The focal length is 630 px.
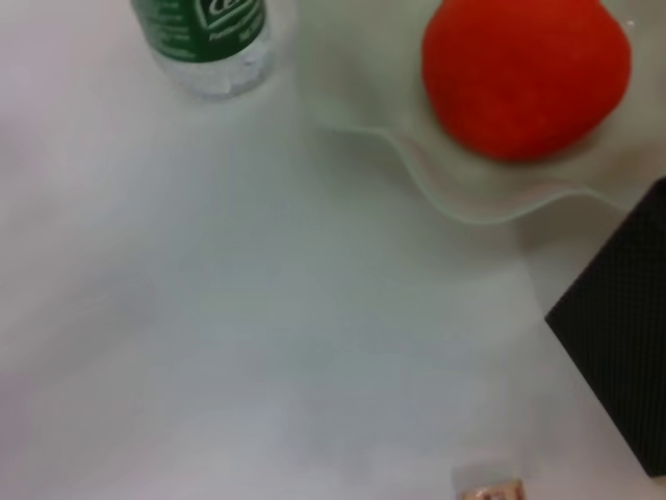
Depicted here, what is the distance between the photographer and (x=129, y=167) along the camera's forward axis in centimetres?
30.2

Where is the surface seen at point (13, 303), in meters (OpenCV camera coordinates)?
(-0.141, 0.022, 0.275)

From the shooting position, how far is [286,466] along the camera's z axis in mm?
243

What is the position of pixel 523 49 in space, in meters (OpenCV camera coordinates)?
(0.072, -0.079, 0.249)

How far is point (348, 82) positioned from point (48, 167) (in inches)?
5.85

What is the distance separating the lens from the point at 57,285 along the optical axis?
27.8 centimetres

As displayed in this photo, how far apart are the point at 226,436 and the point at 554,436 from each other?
12.7 cm

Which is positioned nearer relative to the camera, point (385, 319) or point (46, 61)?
point (385, 319)

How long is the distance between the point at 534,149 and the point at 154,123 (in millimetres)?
180

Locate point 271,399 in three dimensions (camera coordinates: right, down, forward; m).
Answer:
(-0.028, 0.059, 0.254)

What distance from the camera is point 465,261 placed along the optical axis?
275 millimetres

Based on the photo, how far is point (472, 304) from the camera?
0.877ft

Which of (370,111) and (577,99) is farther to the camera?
(370,111)

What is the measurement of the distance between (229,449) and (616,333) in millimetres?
148

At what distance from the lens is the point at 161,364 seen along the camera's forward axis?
0.858ft

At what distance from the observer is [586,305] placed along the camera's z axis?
0.225 metres

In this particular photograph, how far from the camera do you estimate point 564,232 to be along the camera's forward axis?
0.917 feet

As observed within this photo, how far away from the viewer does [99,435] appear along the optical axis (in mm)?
251

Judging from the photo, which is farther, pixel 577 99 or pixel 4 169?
pixel 4 169

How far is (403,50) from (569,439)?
0.194m

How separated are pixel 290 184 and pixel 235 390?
3.83 inches
